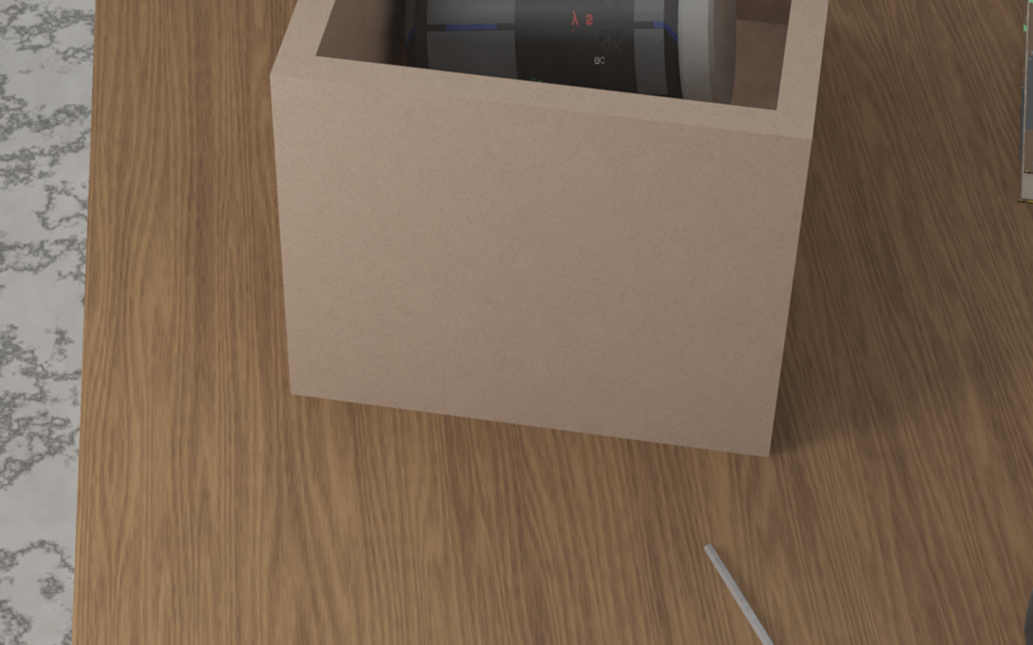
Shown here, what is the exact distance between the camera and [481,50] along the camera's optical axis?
3.401ft

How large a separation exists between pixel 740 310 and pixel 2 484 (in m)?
0.982

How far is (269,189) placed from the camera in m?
1.112

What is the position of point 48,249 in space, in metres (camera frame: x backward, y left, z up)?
(-1.983, 0.380, 0.059)

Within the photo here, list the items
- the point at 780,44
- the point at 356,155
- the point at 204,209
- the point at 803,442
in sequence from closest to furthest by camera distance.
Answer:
the point at 356,155 → the point at 803,442 → the point at 204,209 → the point at 780,44

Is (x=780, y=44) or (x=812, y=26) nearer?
(x=812, y=26)

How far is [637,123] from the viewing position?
2.917ft

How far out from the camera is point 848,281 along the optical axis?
107.6cm

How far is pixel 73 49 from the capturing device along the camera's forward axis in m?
2.169

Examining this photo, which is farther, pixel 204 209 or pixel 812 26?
pixel 204 209

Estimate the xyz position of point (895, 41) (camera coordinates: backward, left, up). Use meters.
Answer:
(-1.199, -0.186, 0.138)

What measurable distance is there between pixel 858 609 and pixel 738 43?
0.349 metres

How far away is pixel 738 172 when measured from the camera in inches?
35.33

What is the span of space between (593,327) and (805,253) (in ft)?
0.528

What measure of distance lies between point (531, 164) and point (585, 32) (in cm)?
13.3

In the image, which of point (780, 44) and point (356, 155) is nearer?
point (356, 155)

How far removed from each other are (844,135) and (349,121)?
32.0 cm

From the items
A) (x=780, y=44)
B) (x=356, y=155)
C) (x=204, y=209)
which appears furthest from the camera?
(x=780, y=44)

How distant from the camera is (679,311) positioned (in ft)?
3.121

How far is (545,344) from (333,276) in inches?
3.48

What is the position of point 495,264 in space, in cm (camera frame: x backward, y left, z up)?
(-95.0, 0.8, 2.2)

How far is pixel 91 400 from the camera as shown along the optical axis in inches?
39.99

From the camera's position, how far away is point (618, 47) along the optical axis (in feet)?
3.358
